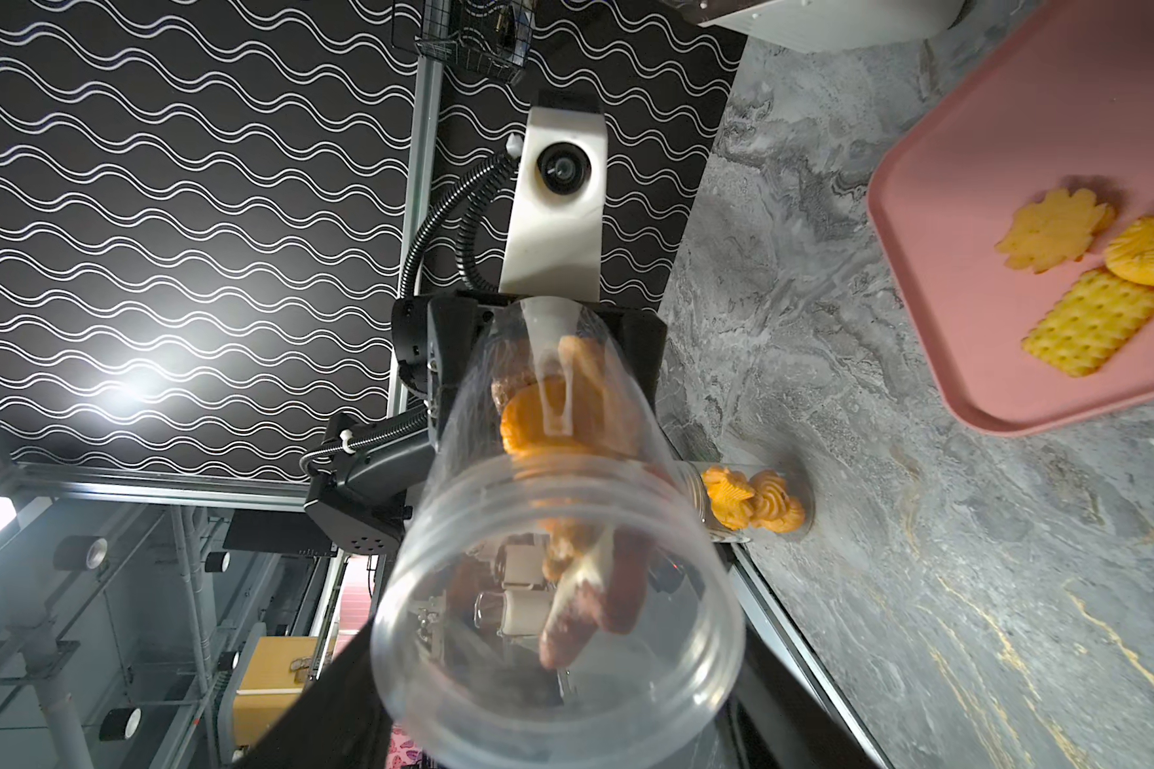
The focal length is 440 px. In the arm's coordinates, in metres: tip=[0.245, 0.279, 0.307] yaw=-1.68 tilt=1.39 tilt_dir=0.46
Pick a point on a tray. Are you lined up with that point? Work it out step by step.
Tray: pixel (1035, 103)
Where the gripper would land, going straight down: right of the picture
Offset right in the picture: about 0.051 m, after correcting for the viewing angle (in raw pixels, the point is left of the landing spot)
Offset up in the picture: about 0.268 m
Picture right, in the arm's axes = (cos(yaw), sin(yaw)) = (cos(-1.68), sin(-1.68)) = (-0.109, -0.994)
Picture up, in the arm's axes = (-sin(yaw), cos(yaw)) = (0.994, -0.109)
Move = offset right * picture right + offset up * picture up = 0.051 * (-0.109, -0.994) + 0.268 * (0.994, -0.109) = (0.261, -0.080) m
Target = tip + move = (0.245, 0.279) + (0.261, -0.080) = (0.506, 0.199) m
Length of the move = sqrt(0.261^2 + (-0.080)^2) = 0.273 m
Lined up (within 0.02 m)? 0.273 >= 0.02, so no
